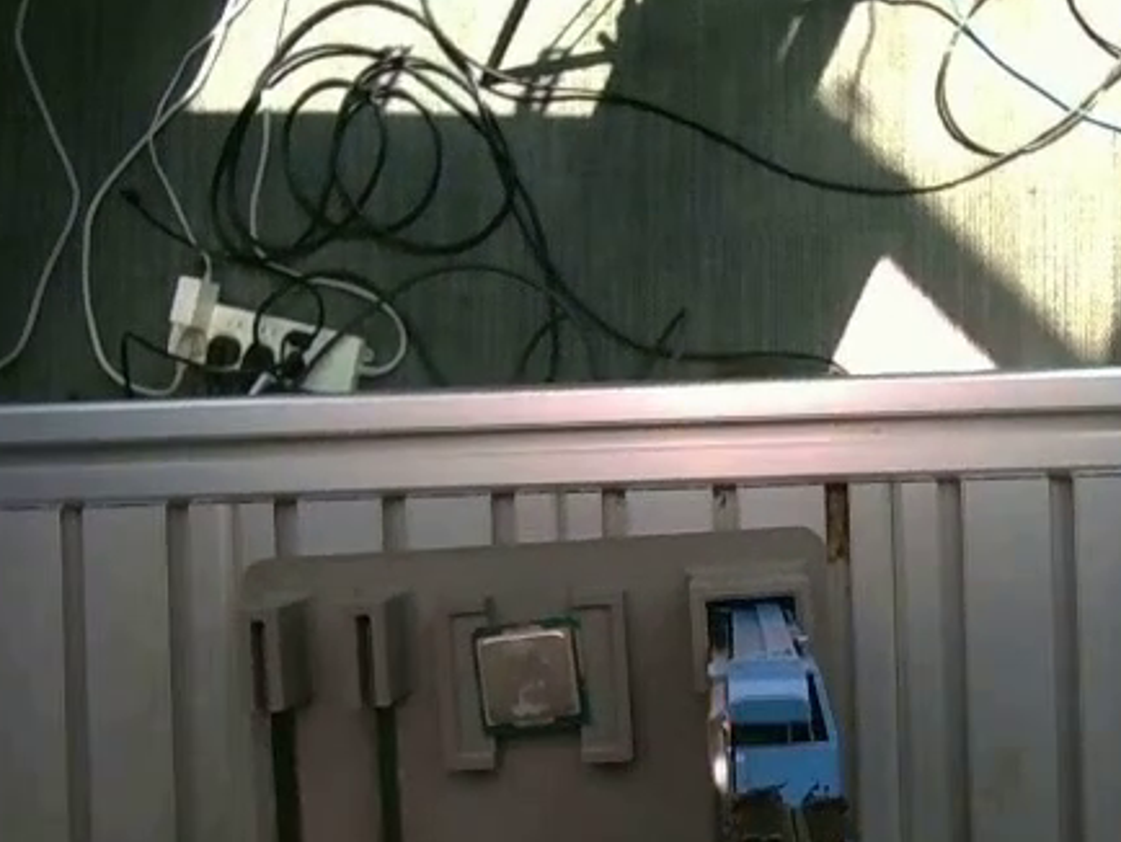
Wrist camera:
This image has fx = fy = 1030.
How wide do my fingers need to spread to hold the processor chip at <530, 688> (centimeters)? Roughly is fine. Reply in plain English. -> Just about 3 cm.
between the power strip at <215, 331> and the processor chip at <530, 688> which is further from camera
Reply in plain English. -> I think the power strip.
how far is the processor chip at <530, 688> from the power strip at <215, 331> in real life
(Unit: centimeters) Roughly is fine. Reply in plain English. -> 102 cm or so.
